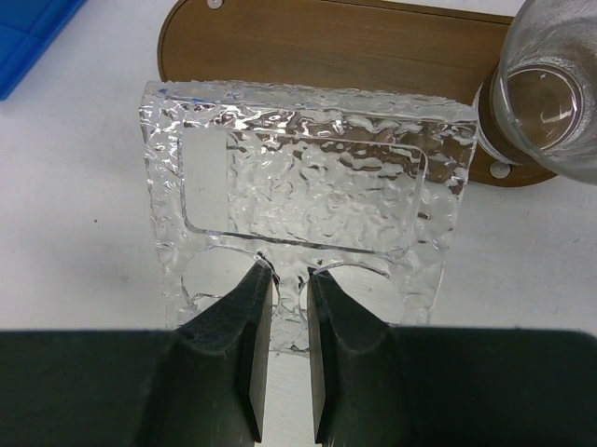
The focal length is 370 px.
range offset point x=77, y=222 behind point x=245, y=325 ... 281 millimetres.
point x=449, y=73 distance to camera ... 234 millimetres.
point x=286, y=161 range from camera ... 116 millimetres.
